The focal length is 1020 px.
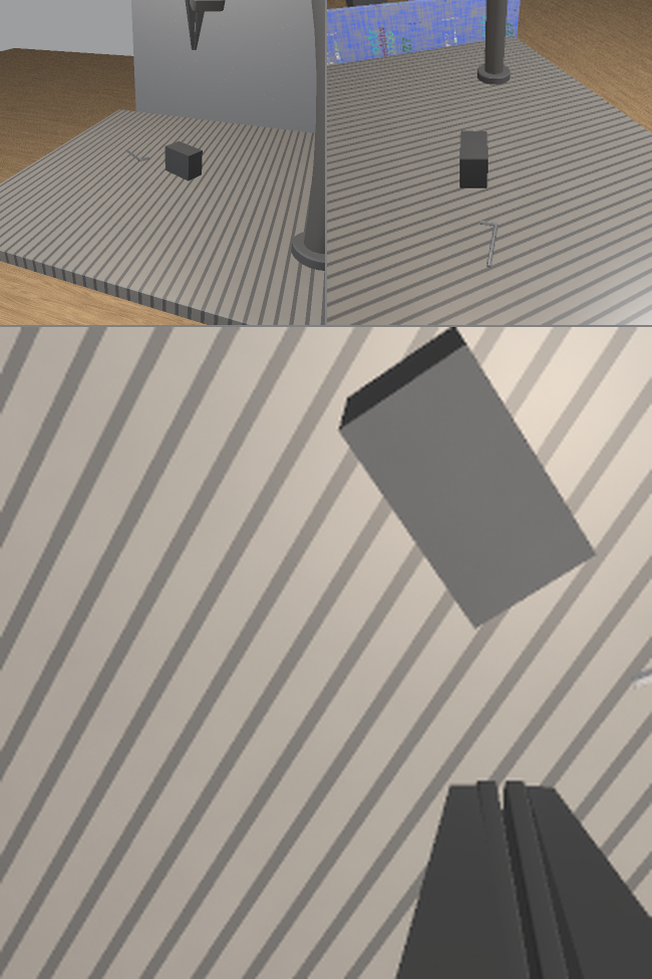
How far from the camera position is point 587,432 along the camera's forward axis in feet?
1.277

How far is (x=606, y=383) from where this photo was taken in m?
0.381

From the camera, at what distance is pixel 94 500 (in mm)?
413

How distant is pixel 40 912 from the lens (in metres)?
0.493
